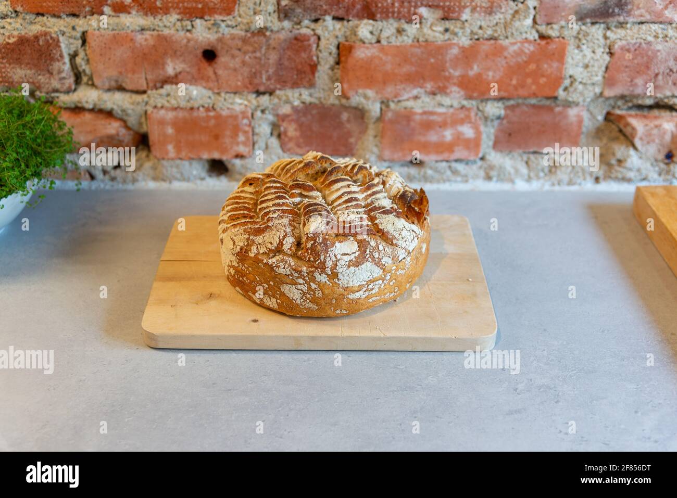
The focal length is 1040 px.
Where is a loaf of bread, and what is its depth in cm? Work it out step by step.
Pixel: (324, 235)
Edge pixels: (221, 239), (428, 231)
Span in the image = √((428 − 221)² + (239 − 231)²) = 207 px
Actual span ≈ 19.5 cm
Depth = focal length × actual span / span in the image = 1040 × 19.5 / 207 = 98.0 cm
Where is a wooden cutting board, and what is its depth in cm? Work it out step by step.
Pixel: (380, 327)
Edge pixels: (150, 302), (491, 305)
Span in the image = √((491 − 150)² + (305 − 302)²) = 341 px
Actual span ≈ 32.7 cm
Depth = focal length × actual span / span in the image = 1040 × 32.7 / 341 = 99.7 cm
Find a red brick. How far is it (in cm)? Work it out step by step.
Pixel: (194, 63)
Edge pixels: (90, 60), (316, 61)
Span in the image = √((316 − 90)² + (61 − 60)²) = 226 px
Actual span ≈ 26.4 cm
Depth = focal length × actual span / span in the image = 1040 × 26.4 / 226 = 121.5 cm
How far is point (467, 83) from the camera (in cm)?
123.4
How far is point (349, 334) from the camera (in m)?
0.96
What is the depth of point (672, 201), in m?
1.18
